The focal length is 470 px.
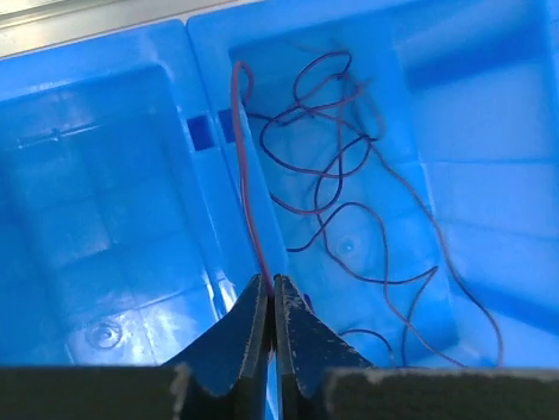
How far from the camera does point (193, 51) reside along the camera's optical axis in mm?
152

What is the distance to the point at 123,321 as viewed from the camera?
26.4 cm

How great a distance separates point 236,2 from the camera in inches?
10.64

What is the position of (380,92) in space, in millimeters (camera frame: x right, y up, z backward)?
(61, 72, -292)

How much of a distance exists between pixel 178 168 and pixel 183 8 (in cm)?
8.8

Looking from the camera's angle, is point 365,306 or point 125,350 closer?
point 125,350

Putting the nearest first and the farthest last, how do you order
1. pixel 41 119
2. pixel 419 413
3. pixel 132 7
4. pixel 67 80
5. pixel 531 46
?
pixel 419 413, pixel 67 80, pixel 531 46, pixel 41 119, pixel 132 7

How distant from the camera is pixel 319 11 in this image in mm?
163

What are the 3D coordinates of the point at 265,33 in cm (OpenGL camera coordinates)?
(-0.5, 5.8, -15.9)

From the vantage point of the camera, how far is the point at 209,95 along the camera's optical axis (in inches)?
6.10

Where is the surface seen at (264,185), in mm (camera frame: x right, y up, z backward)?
(-6, 9, -165)

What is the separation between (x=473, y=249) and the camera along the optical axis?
0.283 meters

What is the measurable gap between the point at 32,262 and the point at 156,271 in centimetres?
6.5

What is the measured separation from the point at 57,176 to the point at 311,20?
6.38 inches

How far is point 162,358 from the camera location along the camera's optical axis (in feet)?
0.889

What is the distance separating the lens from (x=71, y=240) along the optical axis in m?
0.254

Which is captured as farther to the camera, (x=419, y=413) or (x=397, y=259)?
(x=397, y=259)

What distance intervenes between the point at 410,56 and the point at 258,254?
18.1 cm

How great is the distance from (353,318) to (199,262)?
0.107m

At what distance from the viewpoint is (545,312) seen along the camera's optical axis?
0.789 feet

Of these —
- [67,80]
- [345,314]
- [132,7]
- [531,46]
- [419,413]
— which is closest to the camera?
[419,413]

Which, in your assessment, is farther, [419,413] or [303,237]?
[303,237]

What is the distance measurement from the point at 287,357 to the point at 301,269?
0.206 metres
